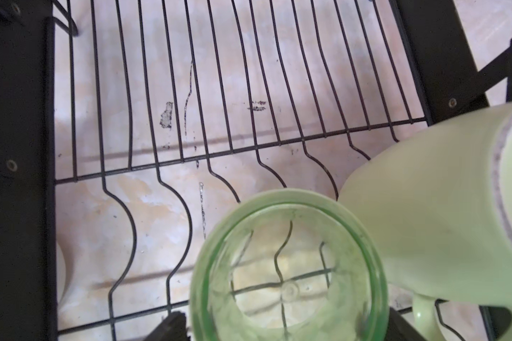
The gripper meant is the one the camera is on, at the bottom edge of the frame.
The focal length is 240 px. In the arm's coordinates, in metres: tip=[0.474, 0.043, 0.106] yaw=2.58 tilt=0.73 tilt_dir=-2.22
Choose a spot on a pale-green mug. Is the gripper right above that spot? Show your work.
Pale-green mug: pixel (484, 204)
Going straight down, the gripper lands at: (271, 300)
Gap right in the picture ≈ 0.058 m
Gap up in the picture ≈ 0.040 m
Picture right, in the arm's axes = (cos(yaw), sin(yaw)) = (cos(2.58), sin(2.58)) = (-0.846, 0.533)
Picture up, in the arm's axes = (-sin(yaw), cos(yaw)) = (-0.533, -0.846)
Move = gap right * picture right + gap up * picture up = 0.058 * (-0.846, 0.533) + 0.040 * (-0.533, -0.846) = (-0.070, -0.003) m
New position = tip + move = (0.474, 0.043) + (-0.070, -0.003) = (0.404, 0.040) m
Distance to move = sqrt((-0.070)^2 + (-0.003)^2) = 0.070 m
Lined up (within 0.02 m)? 0.070 >= 0.02, so no
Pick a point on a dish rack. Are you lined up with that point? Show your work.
Dish rack: pixel (31, 43)
Going straight down, the gripper lands at: (271, 300)
Gap right in the picture ≈ -0.161 m
Gap up in the picture ≈ 0.153 m
Picture right, in the arm's axes = (cos(yaw), sin(yaw)) = (cos(2.58), sin(2.58)) = (-0.846, 0.533)
Picture up, in the arm's axes = (-sin(yaw), cos(yaw)) = (-0.533, -0.846)
Move = gap right * picture right + gap up * picture up = -0.161 * (-0.846, 0.533) + 0.153 * (-0.533, -0.846) = (0.055, -0.215) m
New position = tip + move = (0.474, 0.043) + (0.055, -0.215) = (0.529, -0.172) m
Distance to move = sqrt(0.055^2 + (-0.215)^2) = 0.222 m
Lined up (within 0.02 m)? 0.222 >= 0.02, so no
